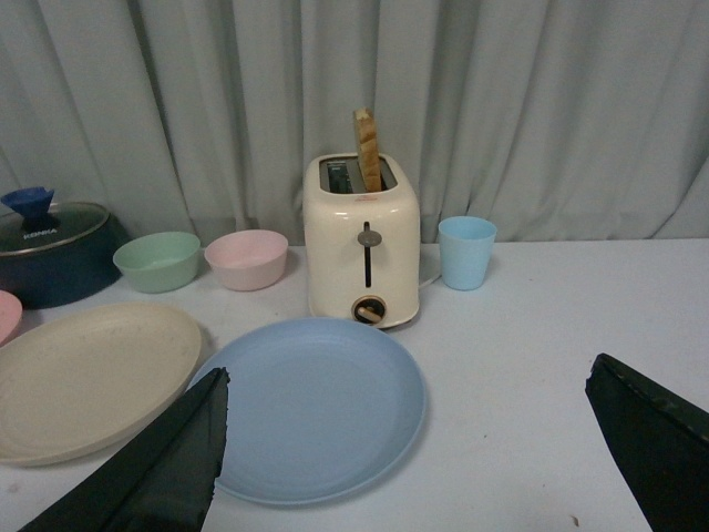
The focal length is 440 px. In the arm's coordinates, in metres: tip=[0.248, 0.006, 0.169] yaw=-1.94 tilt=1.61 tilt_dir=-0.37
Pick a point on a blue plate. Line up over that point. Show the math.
Blue plate: at (328, 392)
Where the gripper would land: below the picture
Error right in the picture ≈ -0.043 m
Error up in the picture ≈ 0.253 m
Picture right, in the arm's axes = (cos(yaw), sin(yaw)) = (cos(-1.94), sin(-1.94)) = (-0.361, -0.933)
Picture up, in the arm's axes = (-sin(yaw), cos(yaw)) = (0.933, -0.361)
Move = error right × picture right + error up × picture up = -0.043 × (-0.361, -0.933) + 0.253 × (0.933, -0.361) = (0.252, -0.051) m
Target = tip + move = (0.248, 0.006) + (0.252, -0.051) = (0.500, -0.045) m
Distance to move = √(0.252² + (-0.051)²) = 0.257 m
Already lined up (within 0.02 m)? 0.257 ≥ 0.02, so no
